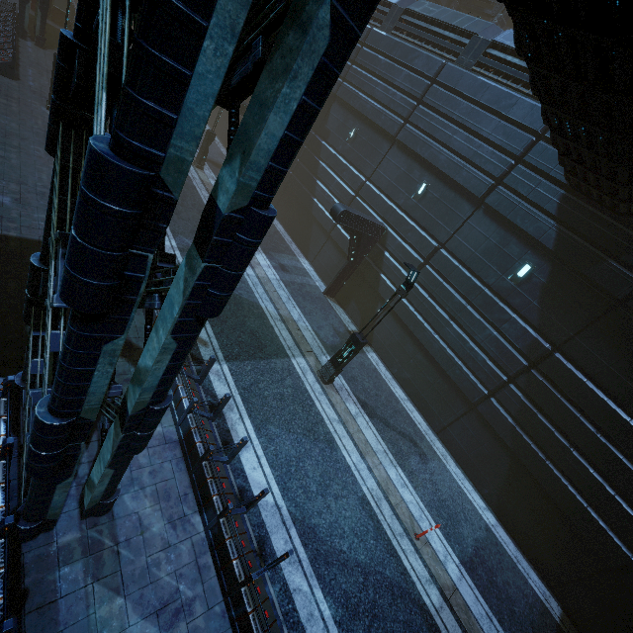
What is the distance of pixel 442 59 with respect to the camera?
47.8 ft

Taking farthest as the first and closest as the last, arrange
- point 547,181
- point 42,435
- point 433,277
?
point 433,277 > point 547,181 > point 42,435

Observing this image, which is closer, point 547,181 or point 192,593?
point 192,593

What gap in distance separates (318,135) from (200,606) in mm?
22682

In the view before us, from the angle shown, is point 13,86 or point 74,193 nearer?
point 74,193

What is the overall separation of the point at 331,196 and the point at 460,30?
933 centimetres

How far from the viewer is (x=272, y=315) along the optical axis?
544 inches

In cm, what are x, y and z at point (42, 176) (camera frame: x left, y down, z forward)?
(1033, -527, 1191)

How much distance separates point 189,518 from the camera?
6699 mm

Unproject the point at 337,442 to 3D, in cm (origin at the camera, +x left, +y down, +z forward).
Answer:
(-71, 422, 1059)

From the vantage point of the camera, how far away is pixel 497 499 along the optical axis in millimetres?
12406

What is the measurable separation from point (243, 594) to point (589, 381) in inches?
472

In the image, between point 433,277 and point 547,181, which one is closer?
point 547,181

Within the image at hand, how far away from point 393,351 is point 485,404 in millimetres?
4668

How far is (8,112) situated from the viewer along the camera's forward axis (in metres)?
13.7

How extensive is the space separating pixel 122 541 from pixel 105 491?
1.35 meters

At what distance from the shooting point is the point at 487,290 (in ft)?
42.1

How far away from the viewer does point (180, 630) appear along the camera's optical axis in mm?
5457

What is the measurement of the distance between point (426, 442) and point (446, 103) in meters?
15.0

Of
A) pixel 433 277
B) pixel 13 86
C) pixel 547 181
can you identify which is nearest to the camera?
pixel 547 181

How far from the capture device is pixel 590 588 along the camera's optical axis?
34.2ft

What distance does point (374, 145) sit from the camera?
677 inches

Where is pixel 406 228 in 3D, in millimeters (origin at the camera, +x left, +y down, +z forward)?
(-4403, -4259, 15398)
